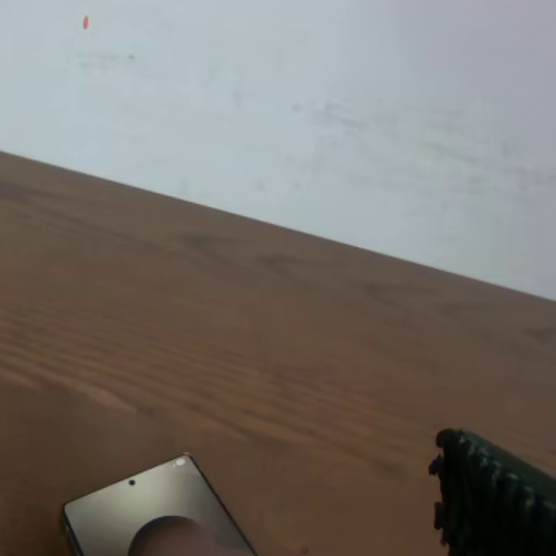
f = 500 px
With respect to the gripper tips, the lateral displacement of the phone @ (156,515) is 2.8 centimetres left.
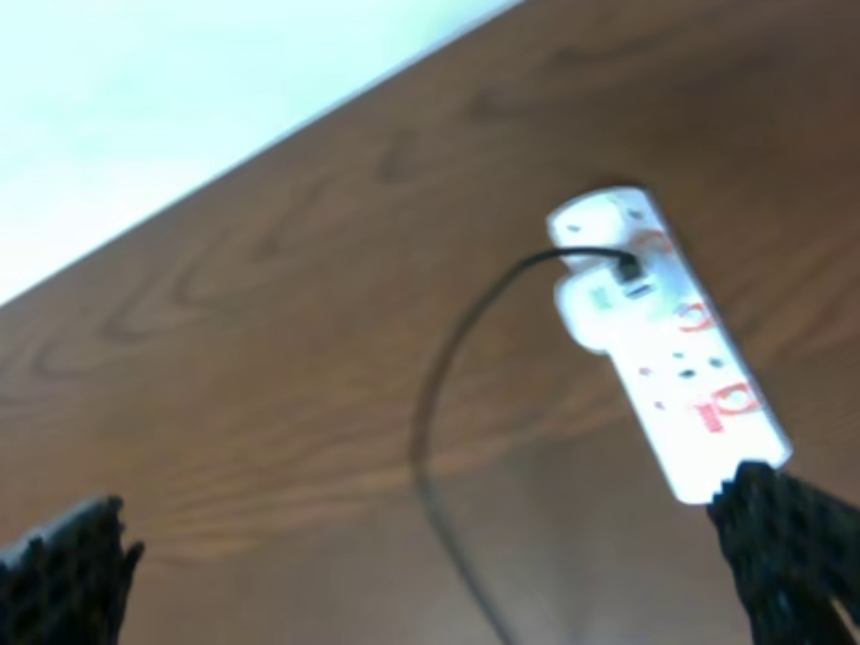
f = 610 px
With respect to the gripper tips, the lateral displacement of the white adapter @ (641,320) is 14.1 centimetres right.
